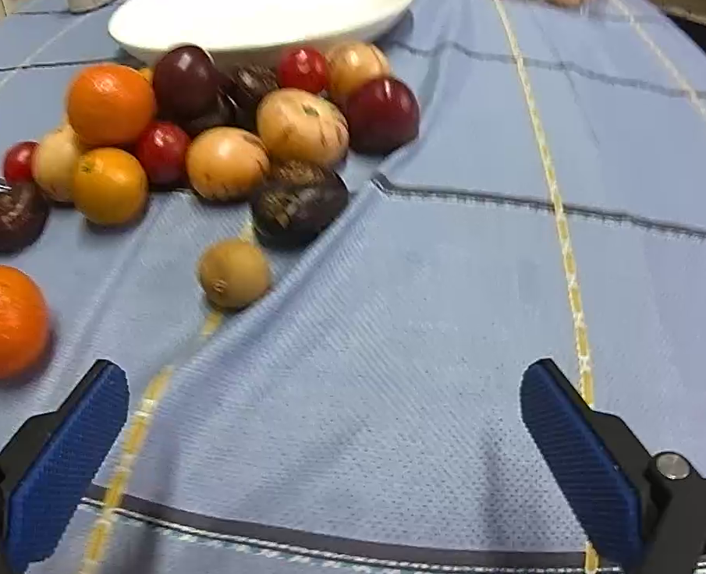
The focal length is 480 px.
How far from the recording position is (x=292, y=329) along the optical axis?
0.605 feet

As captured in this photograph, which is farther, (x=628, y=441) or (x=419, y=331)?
(x=419, y=331)

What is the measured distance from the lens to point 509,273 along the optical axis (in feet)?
0.656

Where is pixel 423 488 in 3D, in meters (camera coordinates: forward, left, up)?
(0.146, -0.023, -0.066)

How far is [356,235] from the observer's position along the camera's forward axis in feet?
0.704

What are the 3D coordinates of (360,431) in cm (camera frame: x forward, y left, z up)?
(15.9, -0.3, -4.9)

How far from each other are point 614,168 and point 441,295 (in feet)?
0.471

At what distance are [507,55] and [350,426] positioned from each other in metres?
0.305

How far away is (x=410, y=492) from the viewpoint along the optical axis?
145 millimetres

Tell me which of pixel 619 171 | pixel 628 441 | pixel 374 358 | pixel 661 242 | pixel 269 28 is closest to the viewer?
pixel 628 441

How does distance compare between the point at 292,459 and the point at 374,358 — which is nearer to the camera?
the point at 292,459

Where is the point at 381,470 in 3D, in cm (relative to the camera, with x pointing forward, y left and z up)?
(15.0, -1.0, -6.1)

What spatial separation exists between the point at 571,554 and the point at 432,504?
51 mm

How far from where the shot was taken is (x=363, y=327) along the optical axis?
18.4 cm

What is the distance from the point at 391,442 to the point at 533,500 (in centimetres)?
5.3

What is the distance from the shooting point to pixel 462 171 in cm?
24.1

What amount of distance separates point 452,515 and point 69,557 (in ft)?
0.419

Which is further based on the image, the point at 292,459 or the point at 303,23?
the point at 303,23

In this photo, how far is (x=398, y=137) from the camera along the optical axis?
0.238 m

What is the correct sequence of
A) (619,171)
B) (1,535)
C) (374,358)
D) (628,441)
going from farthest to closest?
(619,171) > (374,358) > (628,441) > (1,535)

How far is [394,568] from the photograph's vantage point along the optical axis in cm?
12.9

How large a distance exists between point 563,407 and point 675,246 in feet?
0.564

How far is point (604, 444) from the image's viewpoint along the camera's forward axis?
7.8 cm
